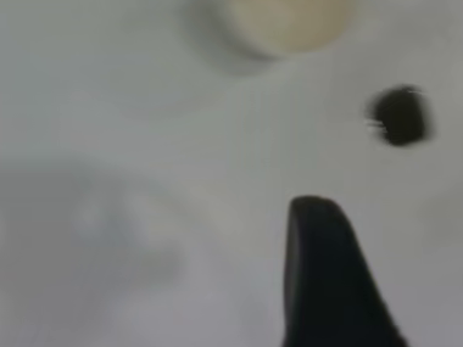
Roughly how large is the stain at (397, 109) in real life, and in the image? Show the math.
Real size ~ 4.6 cm
Edges: (390, 89), (409, 144)
Size in pixels = sqrt((409 - 390)**2 + (144 - 89)**2) = 58 px
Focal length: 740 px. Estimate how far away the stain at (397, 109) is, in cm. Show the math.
Depth = focal length * real size / size in pixels = 740 * 4.6 / 58 = 58.7 cm
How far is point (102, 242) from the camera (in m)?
0.572
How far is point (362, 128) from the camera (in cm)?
59.6
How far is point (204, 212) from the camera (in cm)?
57.9
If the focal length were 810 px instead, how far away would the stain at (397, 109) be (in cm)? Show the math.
Depth = focal length * real size / size in pixels = 810 * 4.6 / 58 = 64.2 cm
